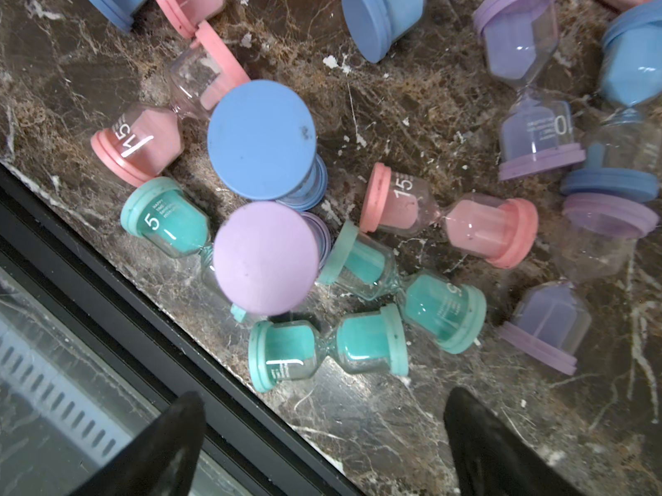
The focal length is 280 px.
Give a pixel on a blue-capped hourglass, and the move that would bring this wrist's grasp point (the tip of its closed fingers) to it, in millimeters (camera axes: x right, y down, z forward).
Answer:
(262,139), offset (-25, -89, 12)

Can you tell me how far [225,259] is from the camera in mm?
110

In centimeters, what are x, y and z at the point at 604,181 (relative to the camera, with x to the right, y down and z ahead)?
(15.7, -3.6, 16.4)

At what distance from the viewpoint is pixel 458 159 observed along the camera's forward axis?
0.202m

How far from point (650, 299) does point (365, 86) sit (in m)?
0.248

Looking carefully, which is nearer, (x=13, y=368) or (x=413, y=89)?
(x=413, y=89)

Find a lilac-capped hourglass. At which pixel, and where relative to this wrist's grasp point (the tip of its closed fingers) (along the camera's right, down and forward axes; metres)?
(266, 258), offset (-0.024, -0.046, 0.013)

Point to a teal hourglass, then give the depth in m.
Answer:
(328,348), 0.188 m

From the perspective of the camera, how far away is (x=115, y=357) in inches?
8.68

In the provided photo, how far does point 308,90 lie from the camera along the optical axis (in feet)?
0.661

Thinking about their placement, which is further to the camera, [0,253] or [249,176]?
[0,253]

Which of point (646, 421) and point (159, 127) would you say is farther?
point (646, 421)

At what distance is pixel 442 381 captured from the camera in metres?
0.214

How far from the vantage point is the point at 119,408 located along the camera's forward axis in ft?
0.724

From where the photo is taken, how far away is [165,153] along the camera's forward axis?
18.6cm

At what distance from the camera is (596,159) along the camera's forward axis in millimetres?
177

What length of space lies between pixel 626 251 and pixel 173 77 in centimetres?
28.9

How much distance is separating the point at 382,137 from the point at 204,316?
0.186m

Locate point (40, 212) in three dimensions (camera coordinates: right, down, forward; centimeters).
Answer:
(-23.0, -2.6, 21.4)

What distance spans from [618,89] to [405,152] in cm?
12.8
